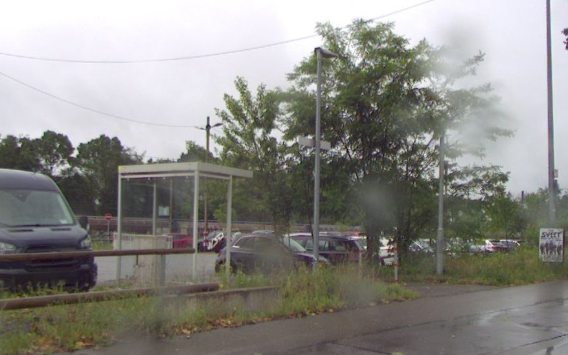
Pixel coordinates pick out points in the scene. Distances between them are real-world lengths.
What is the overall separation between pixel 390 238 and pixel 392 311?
932 cm

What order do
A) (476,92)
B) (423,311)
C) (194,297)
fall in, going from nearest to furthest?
1. (194,297)
2. (423,311)
3. (476,92)

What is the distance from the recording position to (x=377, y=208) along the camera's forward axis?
17.8m

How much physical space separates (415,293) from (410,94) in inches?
286

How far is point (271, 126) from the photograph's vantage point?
1744cm

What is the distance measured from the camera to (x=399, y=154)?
1876 cm

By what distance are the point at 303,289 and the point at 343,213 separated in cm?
755

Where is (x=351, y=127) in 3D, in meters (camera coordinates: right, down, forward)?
(1.84, -1.28, 17.62)

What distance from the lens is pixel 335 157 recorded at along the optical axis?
689 inches

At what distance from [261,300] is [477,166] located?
10.3 meters

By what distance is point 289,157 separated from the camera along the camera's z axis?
17.6m

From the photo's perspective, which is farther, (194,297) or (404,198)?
(404,198)

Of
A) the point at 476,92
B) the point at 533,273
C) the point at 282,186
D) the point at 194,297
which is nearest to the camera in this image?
the point at 194,297

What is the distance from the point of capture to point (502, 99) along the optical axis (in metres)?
17.3

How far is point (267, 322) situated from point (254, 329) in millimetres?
355

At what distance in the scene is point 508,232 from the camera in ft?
129

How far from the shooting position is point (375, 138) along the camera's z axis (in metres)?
17.3

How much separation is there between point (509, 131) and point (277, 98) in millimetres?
7172

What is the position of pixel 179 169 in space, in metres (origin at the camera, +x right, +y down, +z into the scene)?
(-2.22, -0.15, 13.67)

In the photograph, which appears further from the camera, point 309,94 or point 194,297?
point 309,94

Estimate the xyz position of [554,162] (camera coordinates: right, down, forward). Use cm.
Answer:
(711, -36, 1694)

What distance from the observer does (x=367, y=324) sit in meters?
8.20

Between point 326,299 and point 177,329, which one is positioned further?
point 326,299
